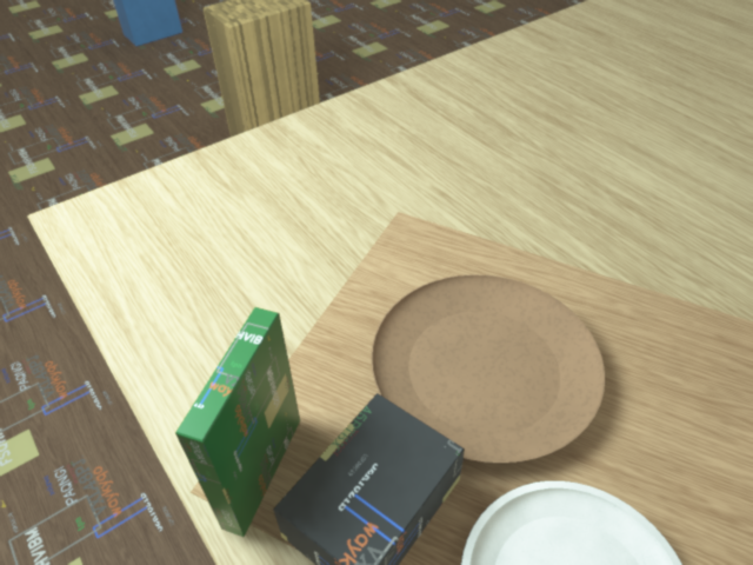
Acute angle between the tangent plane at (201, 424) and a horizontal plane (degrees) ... 0
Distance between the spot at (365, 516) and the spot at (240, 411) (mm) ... 98
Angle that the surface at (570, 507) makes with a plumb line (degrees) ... 69
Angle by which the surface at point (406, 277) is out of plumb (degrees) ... 90
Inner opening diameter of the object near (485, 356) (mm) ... 177
